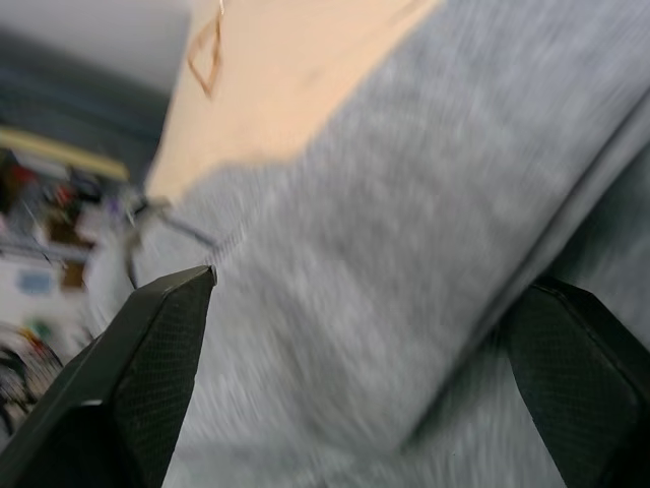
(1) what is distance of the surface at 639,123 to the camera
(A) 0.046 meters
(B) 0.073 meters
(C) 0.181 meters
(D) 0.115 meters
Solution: B
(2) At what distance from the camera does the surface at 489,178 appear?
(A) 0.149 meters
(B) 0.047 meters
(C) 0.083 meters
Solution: C
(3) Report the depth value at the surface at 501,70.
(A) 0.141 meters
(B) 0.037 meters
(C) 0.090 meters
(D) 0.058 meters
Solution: C
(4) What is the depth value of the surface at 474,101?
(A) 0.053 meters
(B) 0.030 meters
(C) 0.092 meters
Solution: C
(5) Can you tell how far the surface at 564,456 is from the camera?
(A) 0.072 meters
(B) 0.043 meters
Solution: A
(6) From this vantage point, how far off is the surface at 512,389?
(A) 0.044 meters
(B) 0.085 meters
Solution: B
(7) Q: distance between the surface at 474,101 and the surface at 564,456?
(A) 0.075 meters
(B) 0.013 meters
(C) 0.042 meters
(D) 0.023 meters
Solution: A
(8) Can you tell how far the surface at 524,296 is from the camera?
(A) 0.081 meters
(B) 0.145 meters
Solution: A
